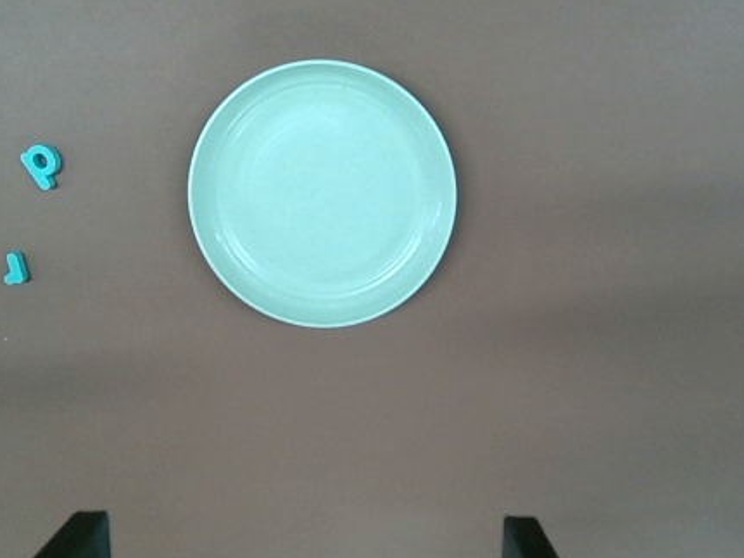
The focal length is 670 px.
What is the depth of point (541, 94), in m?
0.492
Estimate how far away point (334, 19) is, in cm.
48.1
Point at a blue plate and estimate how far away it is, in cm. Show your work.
Position in the image: (323, 180)
Edges: (321, 61), (321, 327)
Size in pixels = 327 − 61 = 266 px
True size ≈ 19.9 cm
Distance = focal length × true size ÷ size in pixels = 670 × 19.9 ÷ 266 = 50.1 cm
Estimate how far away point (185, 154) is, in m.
0.511
